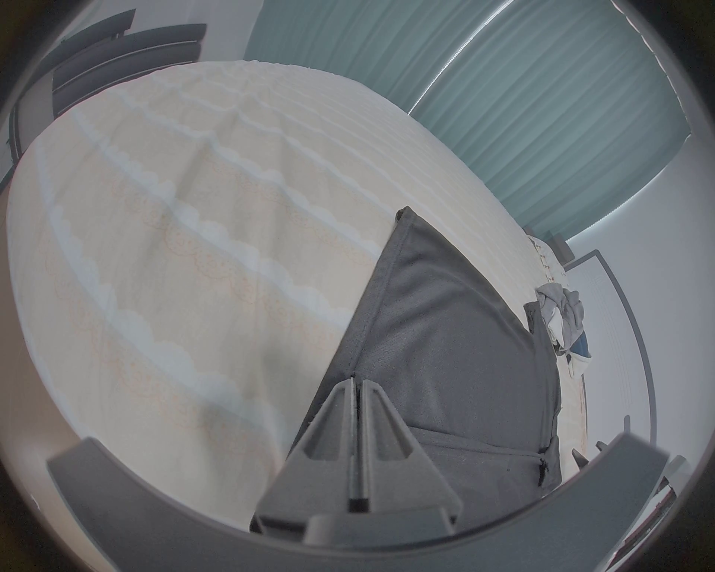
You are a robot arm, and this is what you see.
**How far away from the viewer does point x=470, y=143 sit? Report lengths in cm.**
106.0

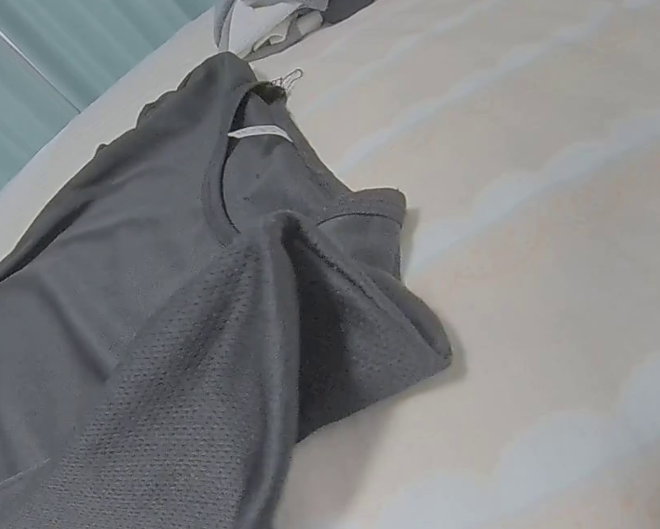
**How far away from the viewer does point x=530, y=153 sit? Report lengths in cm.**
14.7

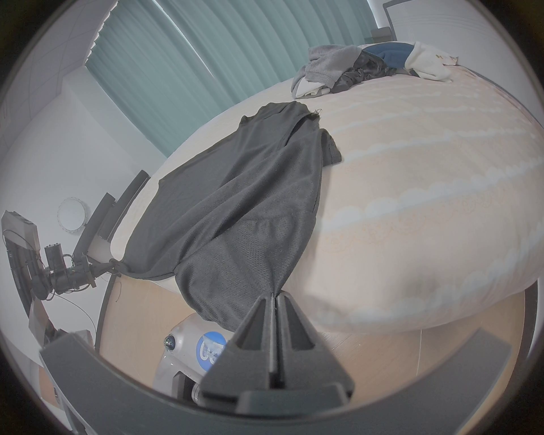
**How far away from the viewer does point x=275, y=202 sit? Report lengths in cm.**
14.4

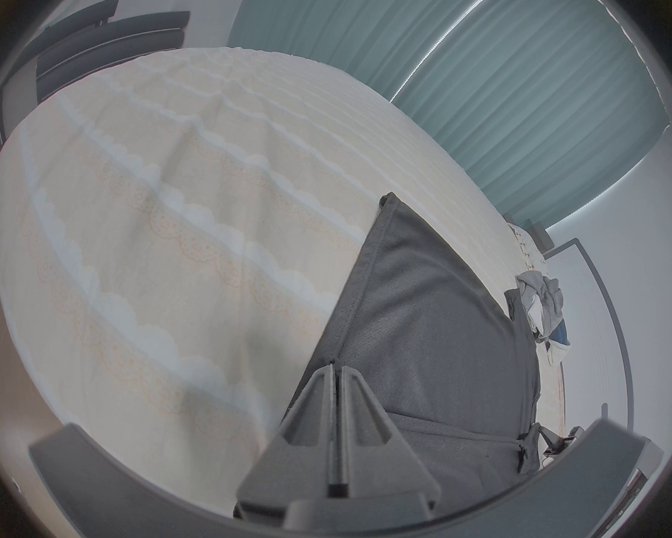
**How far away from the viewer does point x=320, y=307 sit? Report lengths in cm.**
12.6

